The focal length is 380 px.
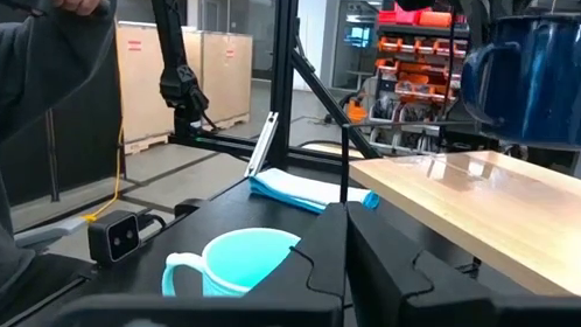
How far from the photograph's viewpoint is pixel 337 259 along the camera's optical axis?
0.07 metres

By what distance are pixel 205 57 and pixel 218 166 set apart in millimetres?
1019

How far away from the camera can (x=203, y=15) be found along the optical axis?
4747 mm

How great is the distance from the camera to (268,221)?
1.768 feet

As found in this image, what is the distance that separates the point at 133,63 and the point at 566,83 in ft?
10.52

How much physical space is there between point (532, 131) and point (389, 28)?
6.717 feet

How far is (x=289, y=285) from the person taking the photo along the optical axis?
0.200 ft

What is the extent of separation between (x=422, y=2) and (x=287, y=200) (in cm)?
34.5

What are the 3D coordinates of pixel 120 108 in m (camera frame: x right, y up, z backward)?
(-1.188, 0.390, -2.685)

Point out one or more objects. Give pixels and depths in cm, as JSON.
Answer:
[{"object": "board", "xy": [515, 209], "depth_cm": 26.3}]

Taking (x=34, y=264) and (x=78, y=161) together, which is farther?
(x=78, y=161)

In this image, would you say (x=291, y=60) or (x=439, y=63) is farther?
(x=439, y=63)

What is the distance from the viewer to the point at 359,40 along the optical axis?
14.978 ft

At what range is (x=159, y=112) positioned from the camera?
3.37 meters

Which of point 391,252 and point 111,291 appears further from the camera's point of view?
point 111,291

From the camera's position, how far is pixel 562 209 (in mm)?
267

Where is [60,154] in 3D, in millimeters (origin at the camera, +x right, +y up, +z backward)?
(-1412, 55, -2367)

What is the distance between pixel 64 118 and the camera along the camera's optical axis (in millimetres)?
2345
